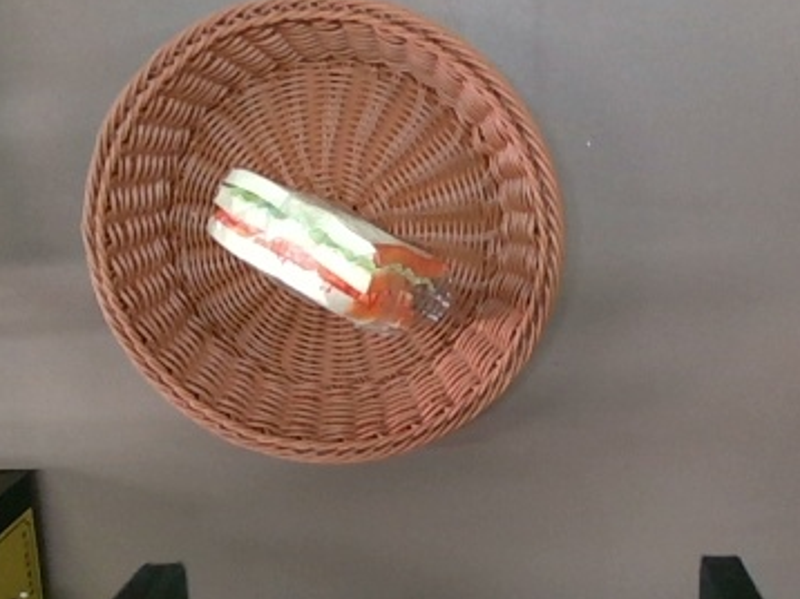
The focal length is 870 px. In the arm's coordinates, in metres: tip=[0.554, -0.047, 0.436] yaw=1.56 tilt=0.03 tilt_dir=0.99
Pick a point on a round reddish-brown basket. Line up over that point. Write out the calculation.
Round reddish-brown basket: pixel (345, 97)
Spot straight below the gripper: (467, 220)
Error right in the image ≈ -0.079 m
Error up in the image ≈ 0.081 m
Image right, in the arm's axes = (cos(yaw), sin(yaw)) = (cos(1.56), sin(1.56)) = (0.011, 1.000)
Image up, in the arm's axes = (-sin(yaw), cos(yaw)) = (-1.000, 0.011)
Move = error right × image right + error up × image up = -0.079 × (0.011, 1.000) + 0.081 × (-1.000, 0.011) = (-0.082, -0.078) m
New position = tip + move = (0.554, -0.047) + (-0.082, -0.078) = (0.472, -0.125) m
Distance to move = √((-0.082)² + (-0.078)²) = 0.113 m
Already lined up (within 0.02 m)? 0.113 ≥ 0.02, so no
